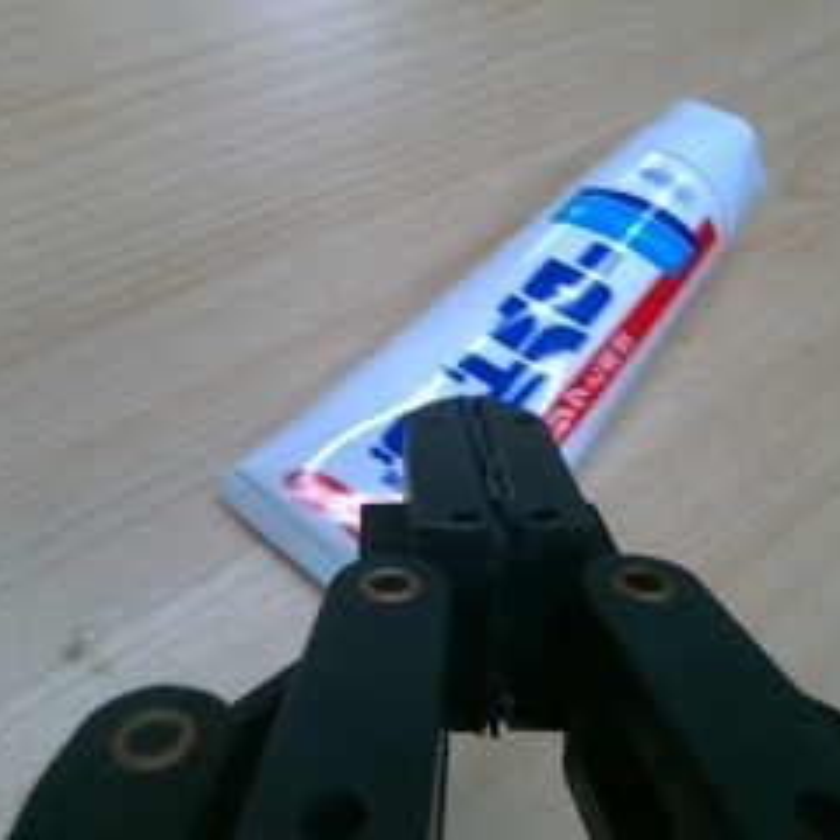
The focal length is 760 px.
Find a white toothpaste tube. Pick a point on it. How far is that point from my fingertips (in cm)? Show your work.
Where the fingertips would meet: pixel (453, 470), depth ≈ 11.4 cm
White toothpaste tube: pixel (540, 337), depth ≈ 18.5 cm
Forward = object depth − fingertip depth = 18.5 − 11.4 = 7.1 cm
Right of the fingertips ≈ 2.7 cm
Down from the fingertips ≈ -2.8 cm
Straight-line distance = √(forward² + right² + down²) = √(7.1² + 2.7² + (-2.8)²) = 8.1 cm
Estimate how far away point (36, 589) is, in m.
0.154
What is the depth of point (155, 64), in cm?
22.8
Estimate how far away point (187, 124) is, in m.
0.218
